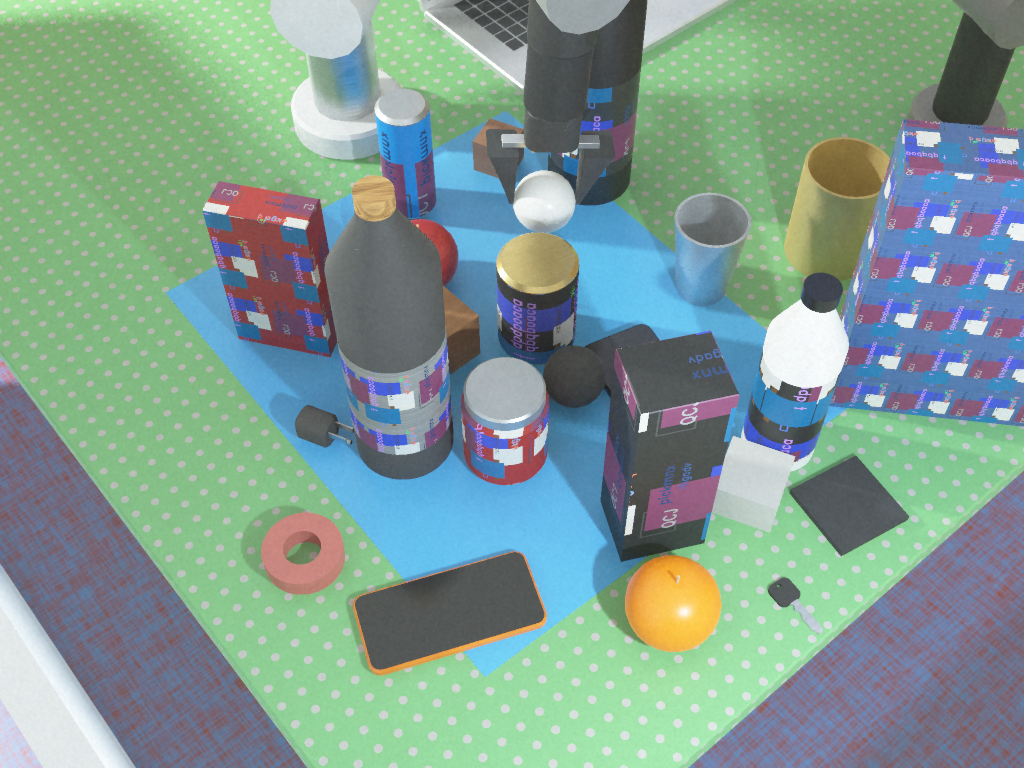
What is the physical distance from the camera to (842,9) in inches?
59.16

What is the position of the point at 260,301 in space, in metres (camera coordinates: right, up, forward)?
(-0.230, 0.075, 1.143)

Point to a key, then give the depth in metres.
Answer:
[791, 598], 1.030 metres

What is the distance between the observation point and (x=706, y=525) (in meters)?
1.039

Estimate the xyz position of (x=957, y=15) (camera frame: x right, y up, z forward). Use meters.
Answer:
(0.533, 0.441, 1.495)

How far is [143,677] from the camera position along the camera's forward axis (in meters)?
1.739

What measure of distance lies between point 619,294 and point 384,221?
0.398 meters

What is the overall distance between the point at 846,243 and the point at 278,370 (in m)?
0.555

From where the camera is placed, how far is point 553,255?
1116 mm

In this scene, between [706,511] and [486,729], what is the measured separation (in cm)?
24.8

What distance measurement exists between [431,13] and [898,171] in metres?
0.722

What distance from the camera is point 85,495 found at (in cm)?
191.7

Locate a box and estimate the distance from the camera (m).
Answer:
(273, 266), 1.097 m

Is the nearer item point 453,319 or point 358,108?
point 453,319

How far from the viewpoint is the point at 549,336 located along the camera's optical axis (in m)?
1.144

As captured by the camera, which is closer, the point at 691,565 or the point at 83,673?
the point at 691,565

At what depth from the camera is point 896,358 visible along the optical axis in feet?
3.554

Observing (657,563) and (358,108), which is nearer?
(657,563)

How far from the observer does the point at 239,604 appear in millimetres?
1033
